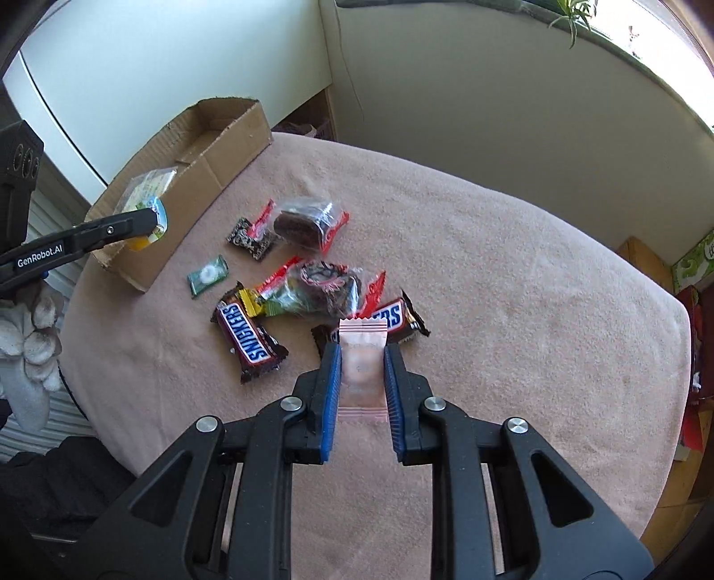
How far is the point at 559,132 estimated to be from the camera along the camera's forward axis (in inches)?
16.44

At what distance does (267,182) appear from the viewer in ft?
0.90

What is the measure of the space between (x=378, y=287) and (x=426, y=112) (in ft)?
1.95

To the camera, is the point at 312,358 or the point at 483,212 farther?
the point at 483,212

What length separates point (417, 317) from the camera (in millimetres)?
178

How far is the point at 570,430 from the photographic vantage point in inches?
5.44

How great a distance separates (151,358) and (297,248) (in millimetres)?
175

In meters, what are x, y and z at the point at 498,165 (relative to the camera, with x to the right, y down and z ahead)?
(0.357, -0.298, 0.593)

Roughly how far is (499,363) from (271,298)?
170 mm

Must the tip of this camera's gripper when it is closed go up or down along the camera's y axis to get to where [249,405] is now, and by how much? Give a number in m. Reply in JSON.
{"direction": "down", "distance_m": 0.054}

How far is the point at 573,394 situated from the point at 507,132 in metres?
0.59

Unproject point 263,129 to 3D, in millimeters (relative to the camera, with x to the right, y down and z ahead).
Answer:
(-117, -186, 282)

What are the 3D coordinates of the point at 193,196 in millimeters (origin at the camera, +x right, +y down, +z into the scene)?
(-173, -90, 241)

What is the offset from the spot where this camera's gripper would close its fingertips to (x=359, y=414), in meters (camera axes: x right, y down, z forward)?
(-0.001, 0.019, -0.023)

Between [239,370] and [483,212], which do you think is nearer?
[239,370]

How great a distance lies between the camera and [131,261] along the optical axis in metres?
0.20

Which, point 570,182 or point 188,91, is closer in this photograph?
point 188,91

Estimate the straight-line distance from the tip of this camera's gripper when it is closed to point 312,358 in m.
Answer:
0.07

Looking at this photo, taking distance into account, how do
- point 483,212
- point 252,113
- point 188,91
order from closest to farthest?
point 483,212 → point 252,113 → point 188,91

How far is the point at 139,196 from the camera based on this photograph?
240 millimetres

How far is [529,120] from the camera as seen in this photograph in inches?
17.41

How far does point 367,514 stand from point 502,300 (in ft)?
0.61

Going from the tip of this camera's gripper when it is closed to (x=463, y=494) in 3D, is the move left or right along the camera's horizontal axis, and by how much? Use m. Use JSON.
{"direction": "right", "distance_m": 0.021}

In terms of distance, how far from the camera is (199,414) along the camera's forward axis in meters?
0.17

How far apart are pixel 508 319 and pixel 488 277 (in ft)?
0.12

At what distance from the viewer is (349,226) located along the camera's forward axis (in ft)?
0.78

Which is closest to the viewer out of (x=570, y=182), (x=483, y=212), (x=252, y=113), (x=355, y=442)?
(x=355, y=442)
